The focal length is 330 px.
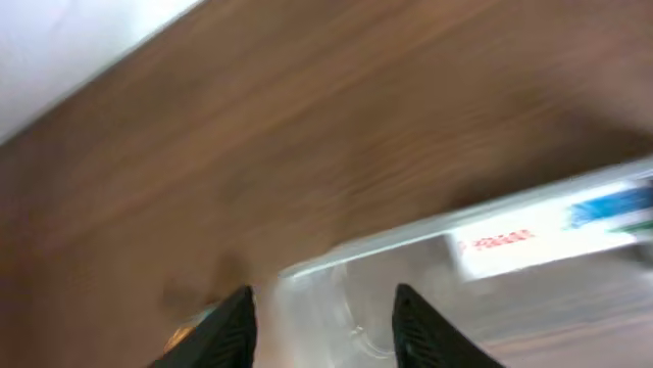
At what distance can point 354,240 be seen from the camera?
0.989ft

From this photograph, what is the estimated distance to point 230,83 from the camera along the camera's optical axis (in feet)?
1.10

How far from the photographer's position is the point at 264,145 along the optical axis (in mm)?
327

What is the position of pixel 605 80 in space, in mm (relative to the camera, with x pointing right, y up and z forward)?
(209, 79, 247)

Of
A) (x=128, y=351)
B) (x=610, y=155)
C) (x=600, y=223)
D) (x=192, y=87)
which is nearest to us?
(x=600, y=223)

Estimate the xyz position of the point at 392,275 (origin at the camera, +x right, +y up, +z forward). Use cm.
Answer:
(5.7, -8.0, 29.3)

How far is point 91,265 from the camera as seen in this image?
15.27 inches

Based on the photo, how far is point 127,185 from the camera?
1.219ft

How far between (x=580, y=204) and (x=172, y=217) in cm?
36.7

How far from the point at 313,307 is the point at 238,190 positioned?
5.37 inches

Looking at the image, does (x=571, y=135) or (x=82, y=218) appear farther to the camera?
(x=82, y=218)

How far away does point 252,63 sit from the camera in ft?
1.08

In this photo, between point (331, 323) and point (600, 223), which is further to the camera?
point (331, 323)

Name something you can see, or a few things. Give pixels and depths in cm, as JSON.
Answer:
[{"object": "box", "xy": [510, 245], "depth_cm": 24.2}]

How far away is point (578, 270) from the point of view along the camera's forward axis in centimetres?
25.6

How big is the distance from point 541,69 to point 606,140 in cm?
7.3

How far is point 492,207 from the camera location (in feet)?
0.88

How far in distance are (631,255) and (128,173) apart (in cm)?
47.5
